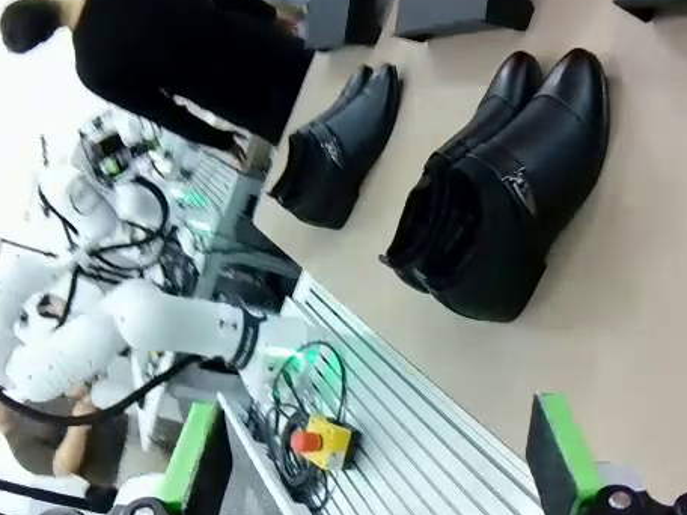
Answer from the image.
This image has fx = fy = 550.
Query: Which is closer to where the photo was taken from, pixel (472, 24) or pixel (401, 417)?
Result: pixel (472, 24)
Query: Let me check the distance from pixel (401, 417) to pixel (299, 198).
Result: roughly 37 centimeters
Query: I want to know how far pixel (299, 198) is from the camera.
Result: roughly 83 centimeters
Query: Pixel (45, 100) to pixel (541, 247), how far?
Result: roughly 403 centimeters
